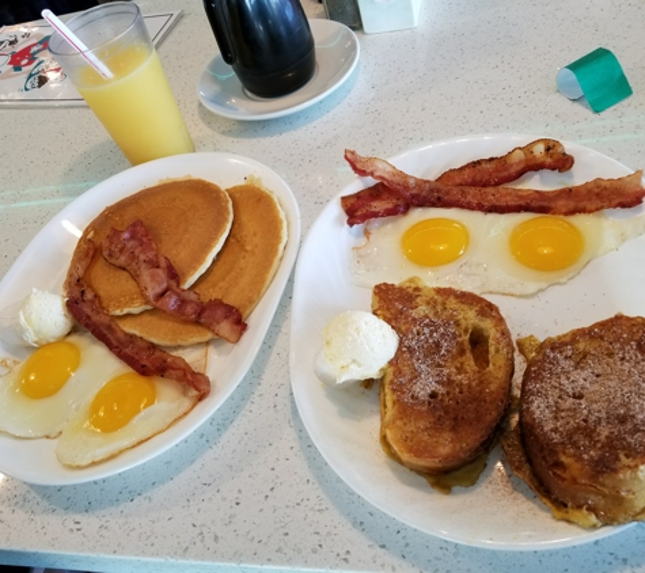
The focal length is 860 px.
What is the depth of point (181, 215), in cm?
64.2
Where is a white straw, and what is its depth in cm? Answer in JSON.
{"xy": [76, 44], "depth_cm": 62.5}
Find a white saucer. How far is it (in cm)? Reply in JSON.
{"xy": [311, 93], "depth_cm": 73.9}
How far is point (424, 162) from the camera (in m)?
0.611
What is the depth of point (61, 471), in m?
0.521
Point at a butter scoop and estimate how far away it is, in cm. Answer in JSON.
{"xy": [355, 349], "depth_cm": 50.0}
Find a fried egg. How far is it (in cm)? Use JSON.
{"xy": [122, 417], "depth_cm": 53.9}
